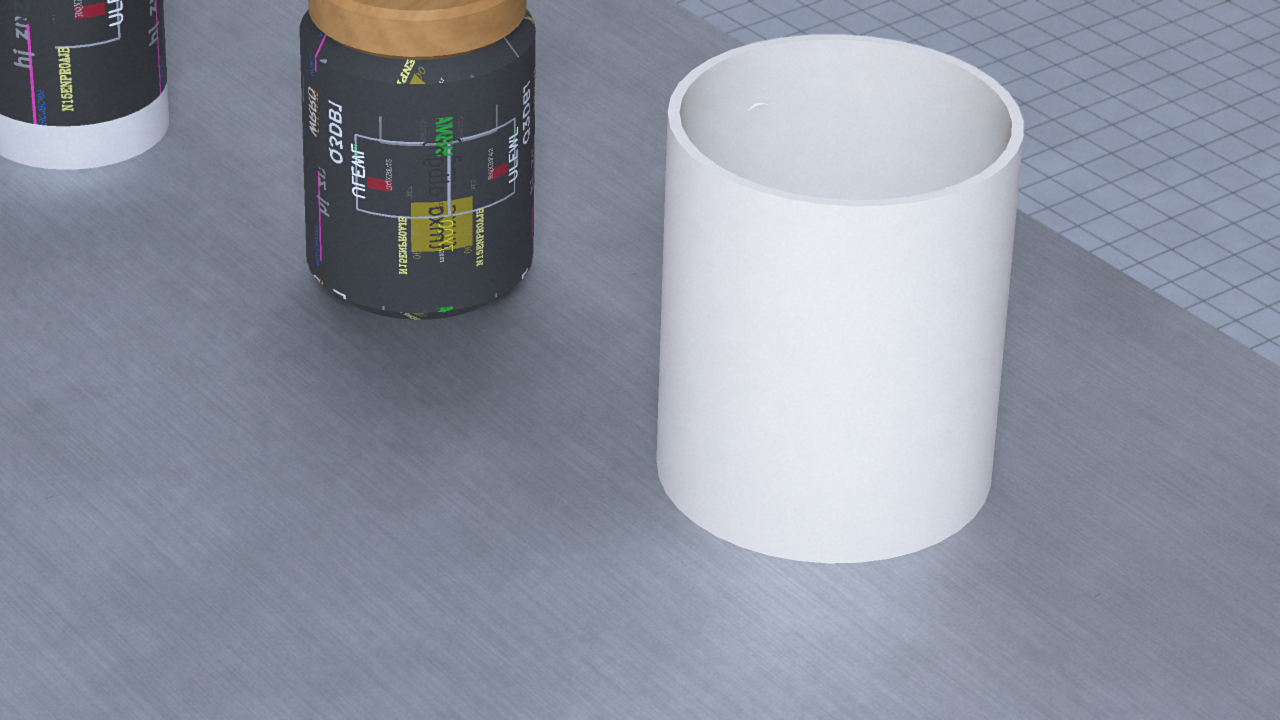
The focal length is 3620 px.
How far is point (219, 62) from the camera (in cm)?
115.9
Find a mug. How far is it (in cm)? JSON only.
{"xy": [835, 302], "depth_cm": 89.3}
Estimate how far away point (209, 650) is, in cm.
89.8
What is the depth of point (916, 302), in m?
0.90
